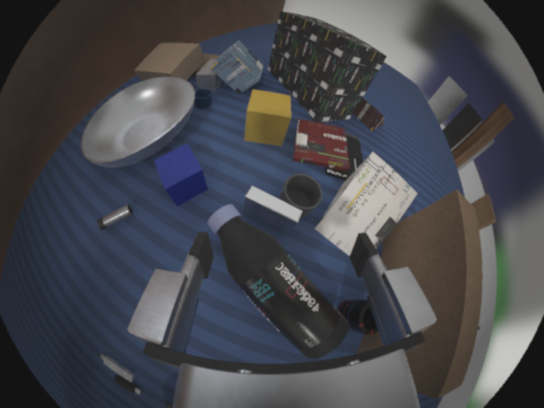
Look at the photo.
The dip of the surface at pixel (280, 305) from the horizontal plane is 27°.
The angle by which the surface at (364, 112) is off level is 90°.
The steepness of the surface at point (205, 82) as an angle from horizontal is 90°.
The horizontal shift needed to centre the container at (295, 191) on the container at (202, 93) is 0.228 m.
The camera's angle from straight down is 26°.
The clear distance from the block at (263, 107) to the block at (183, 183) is 0.078 m.
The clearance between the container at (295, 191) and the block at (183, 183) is 0.083 m.
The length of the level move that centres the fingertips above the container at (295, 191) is 0.076 m.
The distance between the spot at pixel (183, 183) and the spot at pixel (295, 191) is 0.128 m.
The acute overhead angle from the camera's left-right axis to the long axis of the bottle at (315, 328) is 50°.
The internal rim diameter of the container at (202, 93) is 0.028 m.
